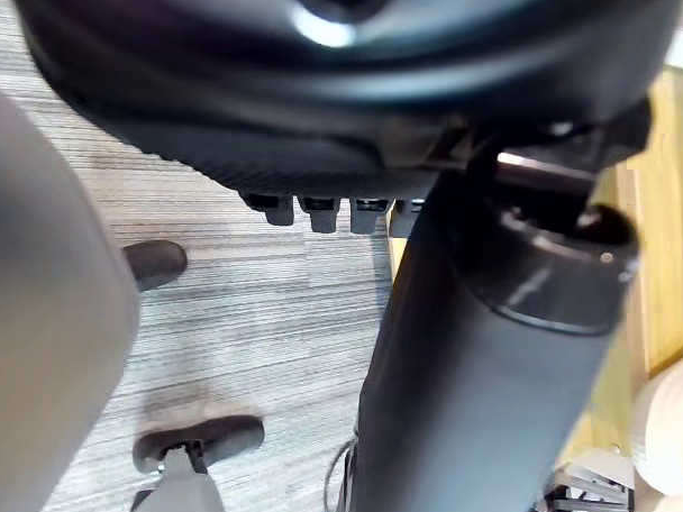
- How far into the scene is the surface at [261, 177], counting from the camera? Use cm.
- 6.4 cm
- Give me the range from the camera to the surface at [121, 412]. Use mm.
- 478 mm
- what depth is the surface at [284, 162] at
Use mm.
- 54 mm
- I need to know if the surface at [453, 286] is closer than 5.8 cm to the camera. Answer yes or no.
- Yes
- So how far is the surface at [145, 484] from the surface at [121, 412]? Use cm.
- 11.6 cm
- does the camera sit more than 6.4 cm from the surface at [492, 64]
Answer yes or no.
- No
